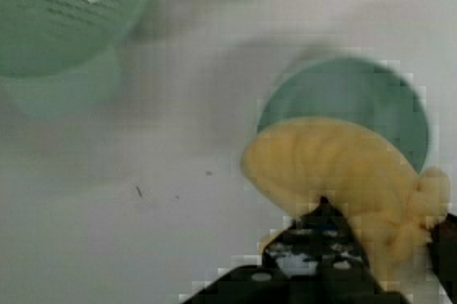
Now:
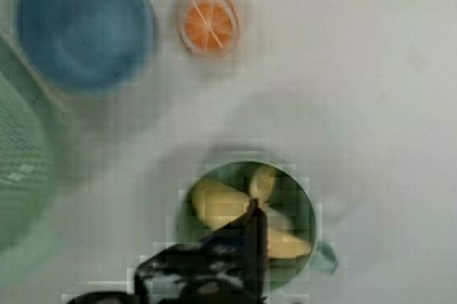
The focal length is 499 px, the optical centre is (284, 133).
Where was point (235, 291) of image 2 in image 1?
on the gripper
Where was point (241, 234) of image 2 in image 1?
on the gripper
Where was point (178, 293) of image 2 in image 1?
on the gripper
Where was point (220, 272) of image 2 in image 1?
on the gripper
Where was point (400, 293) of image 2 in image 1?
out of view
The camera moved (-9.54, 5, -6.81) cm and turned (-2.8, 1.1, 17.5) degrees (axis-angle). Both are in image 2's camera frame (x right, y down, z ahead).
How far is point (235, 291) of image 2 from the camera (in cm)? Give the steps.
Match in image 1: it moves with the camera, so can't triangulate
Estimated depth ≈ 10.0 cm
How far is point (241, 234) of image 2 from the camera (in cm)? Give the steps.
Match in image 1: it moves with the camera, so can't triangulate
Estimated depth ≈ 13.0 cm
